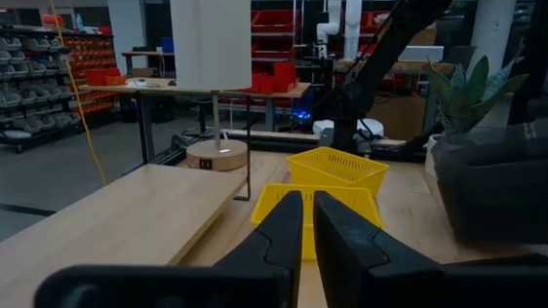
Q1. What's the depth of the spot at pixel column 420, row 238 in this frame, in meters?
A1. Around 0.44m

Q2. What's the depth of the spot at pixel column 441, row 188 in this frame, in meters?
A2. Around 0.43m

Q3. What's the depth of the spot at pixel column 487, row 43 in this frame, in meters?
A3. Around 3.51m

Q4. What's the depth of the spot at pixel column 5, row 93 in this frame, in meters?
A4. Around 3.12m

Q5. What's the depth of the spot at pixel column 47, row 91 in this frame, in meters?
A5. Around 3.45m

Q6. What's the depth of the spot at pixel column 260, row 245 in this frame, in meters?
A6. Around 0.07m

